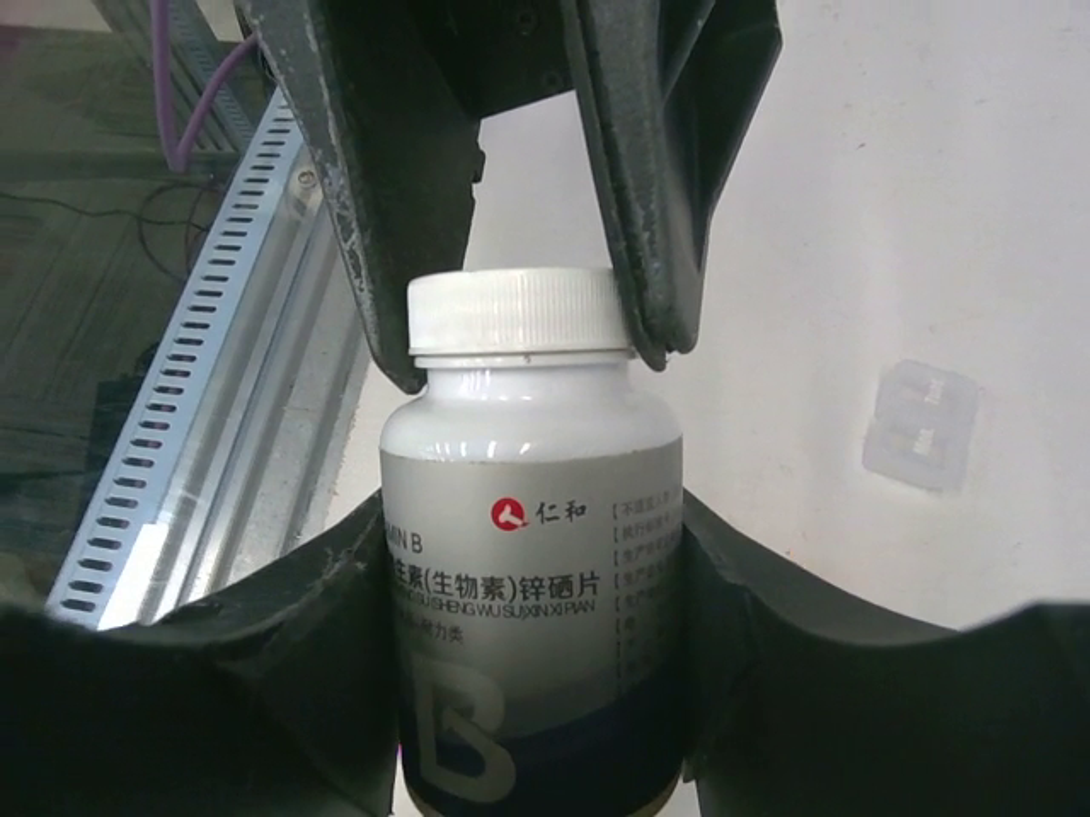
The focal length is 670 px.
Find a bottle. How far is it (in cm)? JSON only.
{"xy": [532, 468], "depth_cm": 9.2}
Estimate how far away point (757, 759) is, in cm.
7.8
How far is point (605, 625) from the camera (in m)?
0.096
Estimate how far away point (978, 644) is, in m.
0.041
